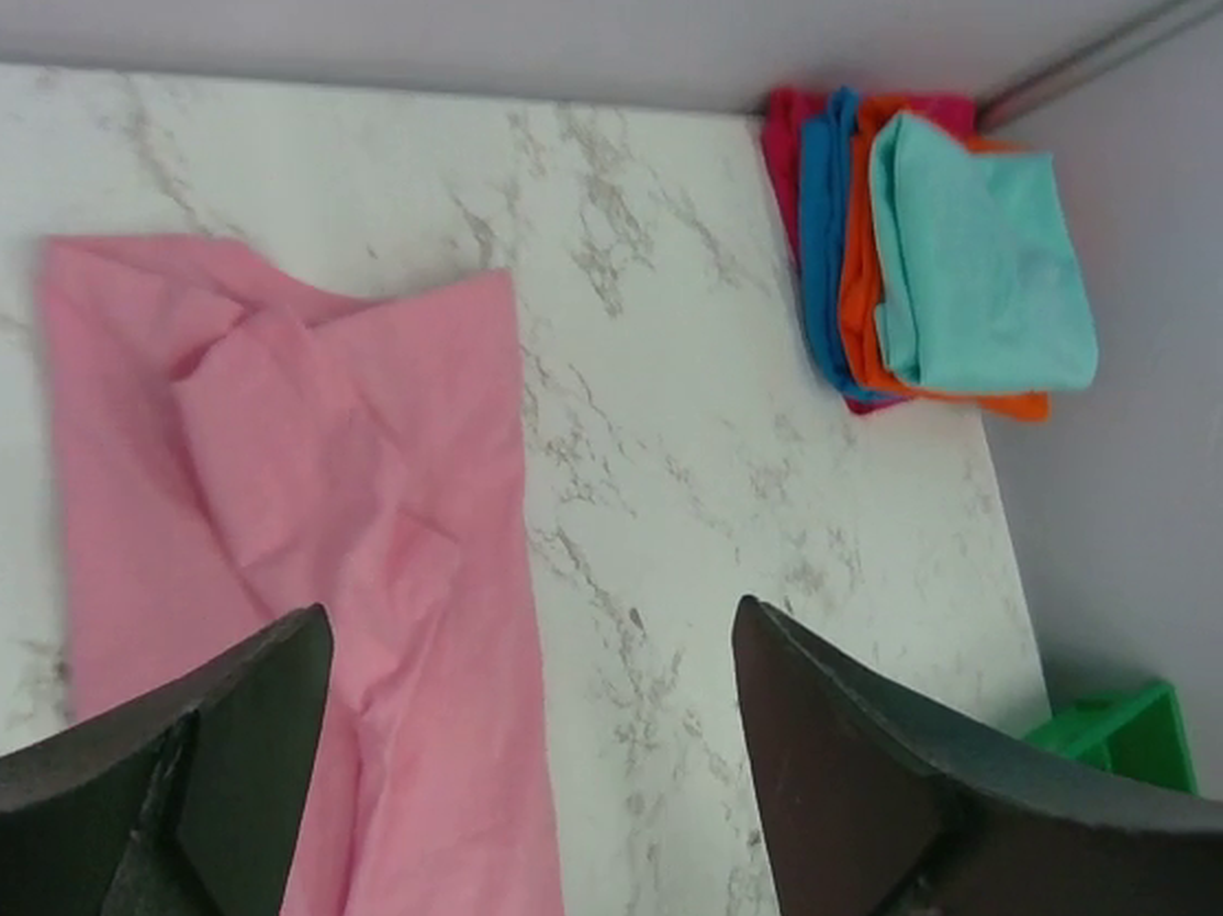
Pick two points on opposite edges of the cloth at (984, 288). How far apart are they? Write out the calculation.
True size: about 16.8 cm
Edges: (978, 157), (989, 392)
Size in pixels = sqrt((989 - 978)^2 + (392 - 157)^2) = 235 px
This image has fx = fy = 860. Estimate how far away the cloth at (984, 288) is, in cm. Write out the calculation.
Depth = focal length * true size / size in pixels = 860 * 16.8 / 235 = 61.5 cm
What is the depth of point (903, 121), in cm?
54.3
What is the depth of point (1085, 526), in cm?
74.2
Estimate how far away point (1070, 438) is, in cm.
73.6
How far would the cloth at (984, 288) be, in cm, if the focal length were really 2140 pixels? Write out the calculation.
Depth = focal length * true size / size in pixels = 2140 * 16.8 / 235 = 153.0 cm
